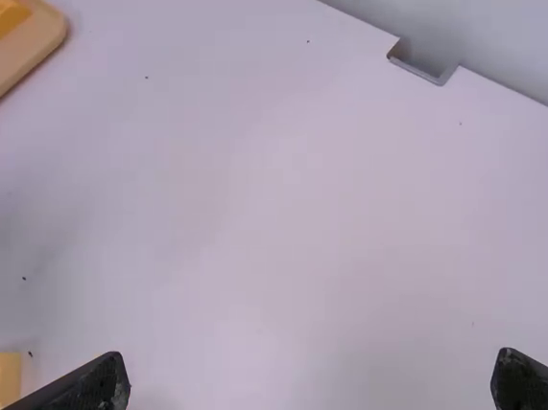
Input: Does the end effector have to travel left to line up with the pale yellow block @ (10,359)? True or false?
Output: true
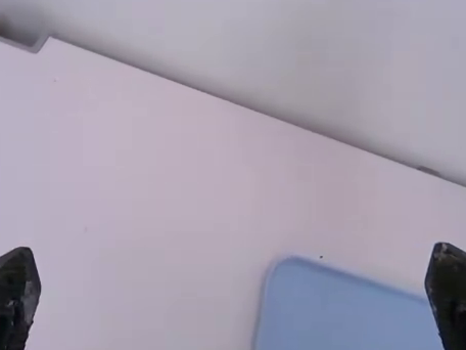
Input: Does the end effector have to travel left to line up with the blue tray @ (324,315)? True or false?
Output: false
